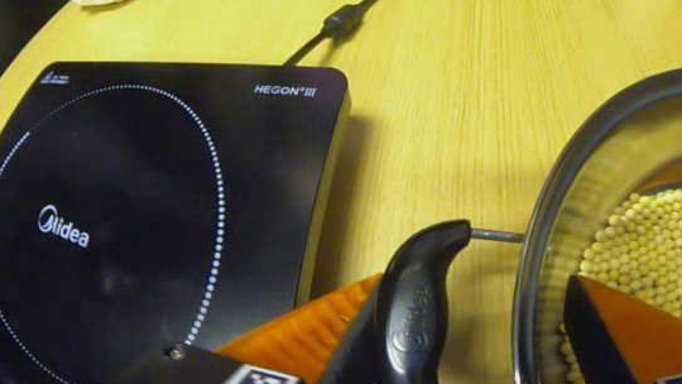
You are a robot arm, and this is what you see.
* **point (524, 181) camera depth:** 19.9 centimetres.
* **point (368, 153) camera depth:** 22.8 centimetres.
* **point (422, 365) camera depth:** 10.4 centimetres.
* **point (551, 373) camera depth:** 12.0 centimetres.
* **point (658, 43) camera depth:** 22.7 centimetres.
